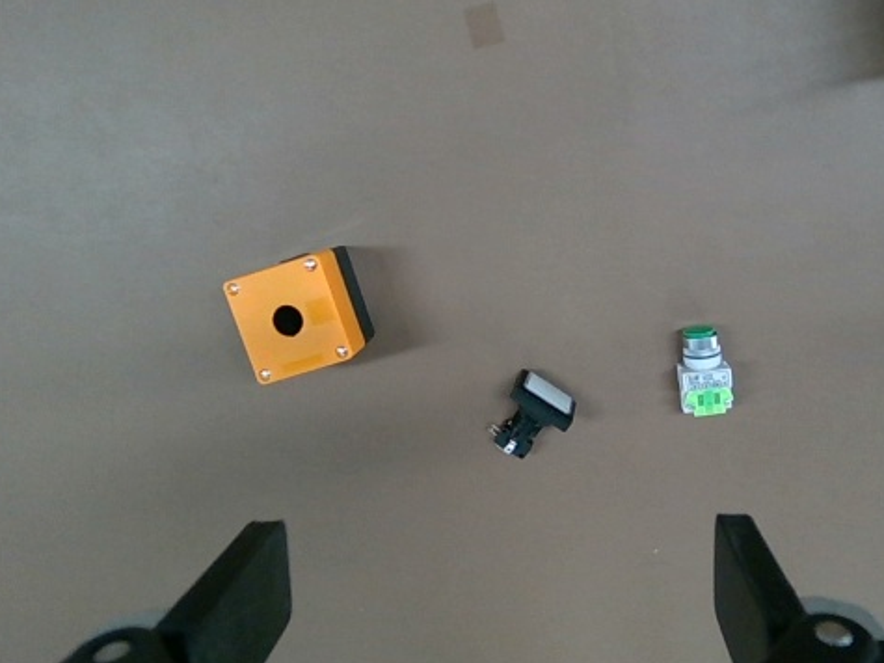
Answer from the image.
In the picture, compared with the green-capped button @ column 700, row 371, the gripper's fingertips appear lower.
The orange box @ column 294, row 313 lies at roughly 0.503 meters from the camera.
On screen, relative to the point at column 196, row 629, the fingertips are higher.
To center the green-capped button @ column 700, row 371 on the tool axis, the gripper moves 0.121 meters right and 0.052 meters down.
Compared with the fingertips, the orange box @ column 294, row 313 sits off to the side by 0.169 meters left.
